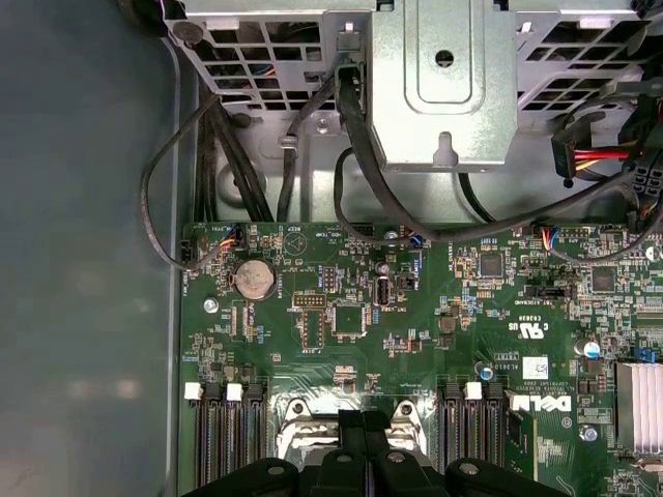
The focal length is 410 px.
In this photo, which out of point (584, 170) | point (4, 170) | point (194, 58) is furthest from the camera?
point (584, 170)

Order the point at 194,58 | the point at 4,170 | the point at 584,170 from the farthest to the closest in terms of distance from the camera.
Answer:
the point at 584,170 > the point at 194,58 > the point at 4,170

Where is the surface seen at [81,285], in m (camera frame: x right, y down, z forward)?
(-0.085, 0.011, 0.137)

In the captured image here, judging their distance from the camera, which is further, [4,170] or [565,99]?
[565,99]

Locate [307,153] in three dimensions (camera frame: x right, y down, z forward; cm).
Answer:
(-1.4, -5.7, 23.3)

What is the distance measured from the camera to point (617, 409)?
20.8 centimetres

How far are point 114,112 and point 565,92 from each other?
8.06 inches

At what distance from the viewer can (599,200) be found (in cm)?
22.6

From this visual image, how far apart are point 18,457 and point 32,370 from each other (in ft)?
0.074

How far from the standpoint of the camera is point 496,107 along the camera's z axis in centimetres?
13.4

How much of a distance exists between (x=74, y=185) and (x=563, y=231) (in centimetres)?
22.1

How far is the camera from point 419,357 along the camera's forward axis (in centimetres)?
21.2

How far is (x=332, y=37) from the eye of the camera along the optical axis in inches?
6.09

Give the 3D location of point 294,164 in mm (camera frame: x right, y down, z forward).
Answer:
(-21, -51, 233)

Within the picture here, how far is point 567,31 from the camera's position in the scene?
0.151 meters

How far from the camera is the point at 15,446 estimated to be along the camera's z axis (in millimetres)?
109

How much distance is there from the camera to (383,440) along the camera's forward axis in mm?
124

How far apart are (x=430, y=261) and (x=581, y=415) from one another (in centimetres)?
11.1

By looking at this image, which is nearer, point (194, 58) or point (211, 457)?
point (194, 58)

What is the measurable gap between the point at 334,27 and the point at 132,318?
141 mm

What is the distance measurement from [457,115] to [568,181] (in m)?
0.131

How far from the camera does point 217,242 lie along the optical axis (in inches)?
8.54

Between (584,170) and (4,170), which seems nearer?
(4,170)
